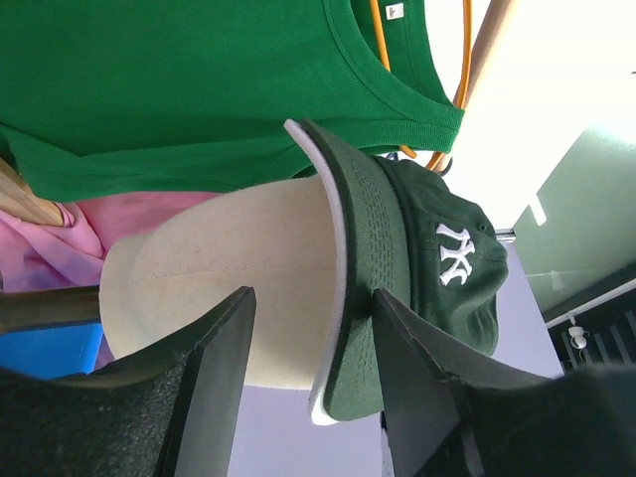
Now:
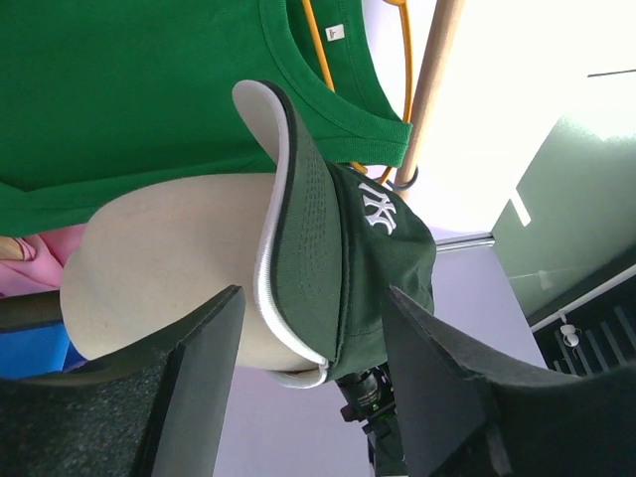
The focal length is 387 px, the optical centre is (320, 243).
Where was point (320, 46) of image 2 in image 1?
[380, 25]
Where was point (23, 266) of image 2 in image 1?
[62, 233]
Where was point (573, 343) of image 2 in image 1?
[581, 345]
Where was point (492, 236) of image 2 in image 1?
[513, 232]
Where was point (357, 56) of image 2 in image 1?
[414, 37]
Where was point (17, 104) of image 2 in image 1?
[75, 68]
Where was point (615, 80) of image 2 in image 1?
out of view
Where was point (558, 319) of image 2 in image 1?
[567, 320]
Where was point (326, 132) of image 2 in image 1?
[378, 113]
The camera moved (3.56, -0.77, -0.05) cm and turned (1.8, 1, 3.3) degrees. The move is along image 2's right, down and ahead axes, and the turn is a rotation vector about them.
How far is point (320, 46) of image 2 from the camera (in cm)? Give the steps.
Match in image 1: (380, 25)
Lens distortion: small
Corrected for the turn = (380, 25) rotated by (-1.8, -1, -3.3) degrees = (360, 38)
Shift in x = 360 - 320 = 40 px
Pixels from centre = 360 - 320 = 40 px
Depth = (focal length * move right - pixels from centre * move ahead) / shift = (387 * 3.56 - 40 * (-0.05)) / 40 = (1377.72 - (-2)) / 40 = 1379.72 / 40 = 34.5 cm
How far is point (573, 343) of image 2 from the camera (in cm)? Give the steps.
Match in image 1: (581, 345)
Lens distortion: small
Corrected for the turn = (581, 345) rotated by (-1.8, -1, -3.3) degrees = (579, 342)
Shift in x = 579 - 573 = 6 px, too small to triangulate
Estimated depth ≈ 245.3 cm
